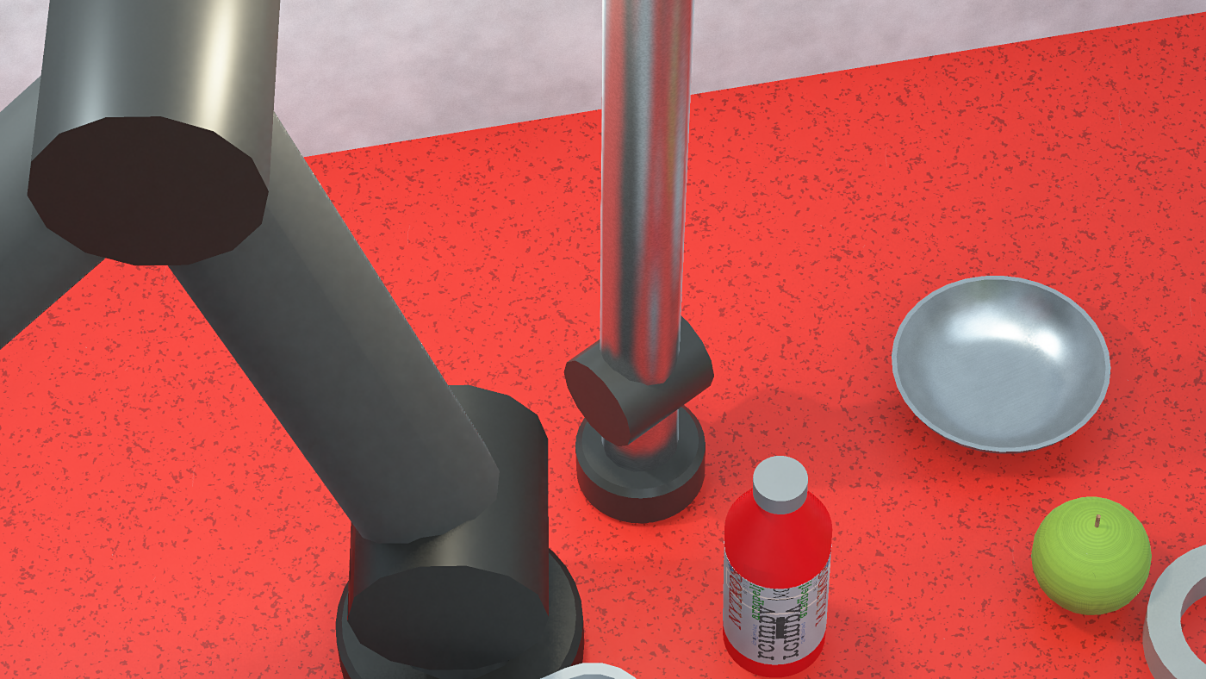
Comparing how far the point at <295, 369> and the bowl located at <1001, 364> are from the camera, the farther is the bowl located at <1001, 364>.
The camera sees the point at <275, 424> at a depth of 2.03 m.
From the viewpoint of this photo, the bottle located at <776, 572> is 1.83 m away.
As the crow flies, the bowl located at <1001, 364> to the point at <506, 638> is 0.41 m.
The z-distance from the camera to the point at <506, 638> is 1.81 m.
The Euclidean distance from the bottle located at <776, 572> to the point at <760, 269> measures 0.32 m.
